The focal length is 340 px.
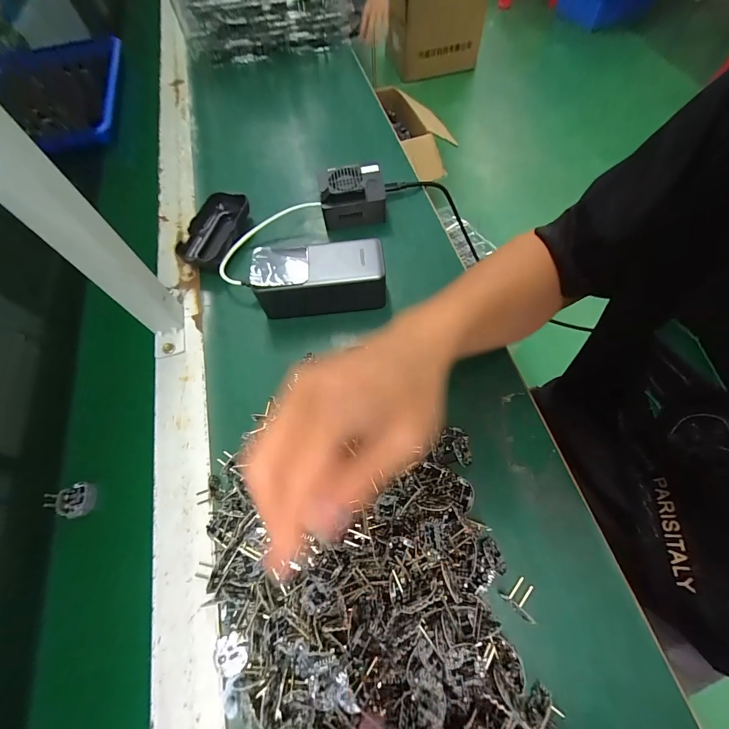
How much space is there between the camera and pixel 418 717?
18.0 centimetres

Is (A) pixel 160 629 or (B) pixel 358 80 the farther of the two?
(B) pixel 358 80

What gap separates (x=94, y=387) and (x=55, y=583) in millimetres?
171

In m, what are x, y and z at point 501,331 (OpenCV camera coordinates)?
(0.112, -0.027, 0.277)

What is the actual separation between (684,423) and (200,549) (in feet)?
1.214

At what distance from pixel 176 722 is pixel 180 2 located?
0.846 metres

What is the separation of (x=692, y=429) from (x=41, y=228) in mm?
463

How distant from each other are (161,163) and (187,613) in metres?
0.551

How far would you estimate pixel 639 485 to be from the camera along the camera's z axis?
0.985 feet

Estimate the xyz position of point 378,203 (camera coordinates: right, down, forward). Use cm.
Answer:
(1.6, -18.6, 39.0)

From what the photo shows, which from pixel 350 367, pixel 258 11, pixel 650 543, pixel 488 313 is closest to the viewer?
pixel 350 367

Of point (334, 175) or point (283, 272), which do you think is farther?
point (334, 175)

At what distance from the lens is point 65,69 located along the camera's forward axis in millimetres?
579

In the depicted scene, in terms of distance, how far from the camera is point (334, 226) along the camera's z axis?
40.8 centimetres

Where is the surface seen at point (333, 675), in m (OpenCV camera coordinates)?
(-0.019, 0.193, 0.209)

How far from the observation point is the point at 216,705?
0.230 metres

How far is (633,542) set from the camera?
0.290 meters

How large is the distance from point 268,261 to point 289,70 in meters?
0.547

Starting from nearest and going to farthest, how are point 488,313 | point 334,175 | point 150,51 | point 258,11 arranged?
point 488,313, point 334,175, point 258,11, point 150,51

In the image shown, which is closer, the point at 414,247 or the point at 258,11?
the point at 414,247

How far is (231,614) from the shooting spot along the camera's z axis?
0.819ft

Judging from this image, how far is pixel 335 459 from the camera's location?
154mm

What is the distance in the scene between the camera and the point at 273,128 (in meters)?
0.850
